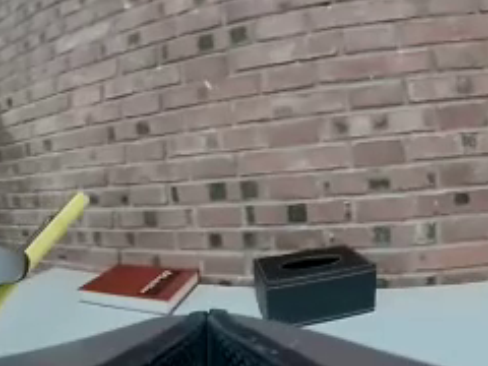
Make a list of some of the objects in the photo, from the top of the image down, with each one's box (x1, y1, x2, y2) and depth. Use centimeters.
- black tissue box: [254, 246, 376, 325], 47.6 cm
- red book: [79, 264, 199, 315], 62.8 cm

